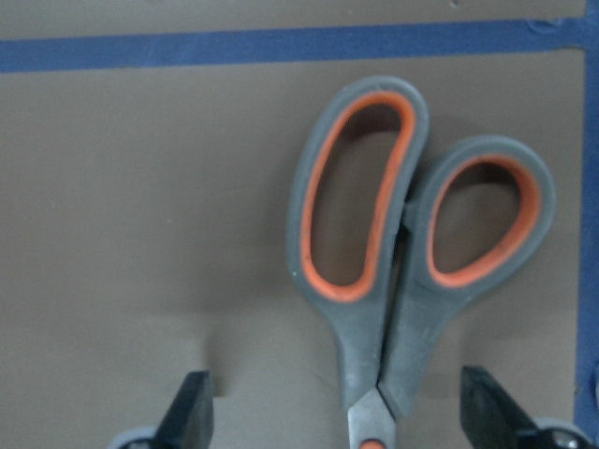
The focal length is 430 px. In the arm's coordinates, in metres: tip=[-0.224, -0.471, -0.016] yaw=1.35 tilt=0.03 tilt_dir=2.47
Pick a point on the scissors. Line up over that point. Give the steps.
Scissors: pixel (386, 340)
Going straight down, the gripper lands at: (333, 382)
Gap right in the picture ≈ 0.017 m
Gap up in the picture ≈ 0.020 m
Picture right, in the arm's axes = (cos(yaw), sin(yaw)) = (cos(1.35), sin(1.35)) = (0.219, 0.976)
Picture up, in the arm's axes = (-sin(yaw), cos(yaw)) = (-0.976, 0.219)
Move = gap right · picture right + gap up · picture up = 0.017 · (0.219, 0.976) + 0.020 · (-0.976, 0.219) = (-0.016, 0.021) m
Target = tip + move = (-0.224, -0.471) + (-0.016, 0.021) = (-0.240, -0.450) m
Distance to move = √((-0.016)² + 0.021²) = 0.026 m
Lined up before moving (within 0.02 m)? 0.026 ≥ 0.02, so no
